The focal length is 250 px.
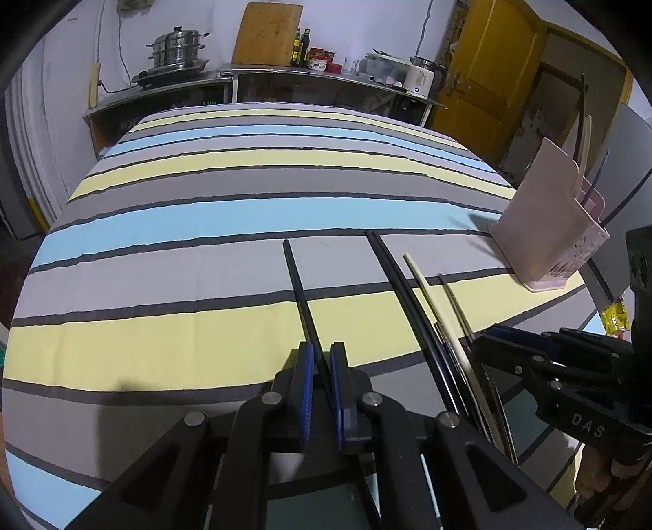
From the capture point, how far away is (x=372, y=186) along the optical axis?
0.244 m

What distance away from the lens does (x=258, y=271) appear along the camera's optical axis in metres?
0.154

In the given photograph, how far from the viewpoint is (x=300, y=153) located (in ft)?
0.861

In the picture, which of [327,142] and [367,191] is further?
[327,142]

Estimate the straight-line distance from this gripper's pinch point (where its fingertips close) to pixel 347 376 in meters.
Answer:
0.038

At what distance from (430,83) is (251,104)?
1.128m

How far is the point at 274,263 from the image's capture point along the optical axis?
0.526 ft

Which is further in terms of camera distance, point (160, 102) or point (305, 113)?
point (160, 102)

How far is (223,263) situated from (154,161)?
0.197 metres

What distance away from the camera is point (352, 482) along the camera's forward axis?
9.2cm

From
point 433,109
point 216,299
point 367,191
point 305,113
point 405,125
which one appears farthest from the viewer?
point 433,109

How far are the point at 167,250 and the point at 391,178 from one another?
0.791 ft

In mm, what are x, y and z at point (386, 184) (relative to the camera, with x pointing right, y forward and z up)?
(70, 253, 110)

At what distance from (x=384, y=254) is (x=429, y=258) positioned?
0.137 ft

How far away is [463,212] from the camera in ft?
0.847

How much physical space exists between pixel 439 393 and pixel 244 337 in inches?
4.54

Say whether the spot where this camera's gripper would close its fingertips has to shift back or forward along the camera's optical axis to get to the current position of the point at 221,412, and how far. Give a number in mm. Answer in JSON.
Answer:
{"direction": "back", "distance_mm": 29}

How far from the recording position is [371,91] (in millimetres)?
1186

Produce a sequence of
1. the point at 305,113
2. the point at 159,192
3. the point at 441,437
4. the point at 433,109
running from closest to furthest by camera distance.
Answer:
1. the point at 441,437
2. the point at 159,192
3. the point at 305,113
4. the point at 433,109

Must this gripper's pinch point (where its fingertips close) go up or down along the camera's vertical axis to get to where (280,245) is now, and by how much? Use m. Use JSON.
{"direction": "up", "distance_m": 0.062}

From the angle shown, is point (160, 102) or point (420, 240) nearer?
point (420, 240)

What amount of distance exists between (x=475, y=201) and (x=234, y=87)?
3.488 feet

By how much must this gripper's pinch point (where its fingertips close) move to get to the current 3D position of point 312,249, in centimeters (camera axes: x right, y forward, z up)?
(-0.7, 4.3, 6.0)

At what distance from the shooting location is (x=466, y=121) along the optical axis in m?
1.203

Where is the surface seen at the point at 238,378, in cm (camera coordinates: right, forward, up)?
(-4.2, 11.4, -4.7)

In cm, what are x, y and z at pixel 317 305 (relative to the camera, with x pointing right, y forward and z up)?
(-0.3, 14.7, -1.2)

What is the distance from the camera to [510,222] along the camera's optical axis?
217 millimetres
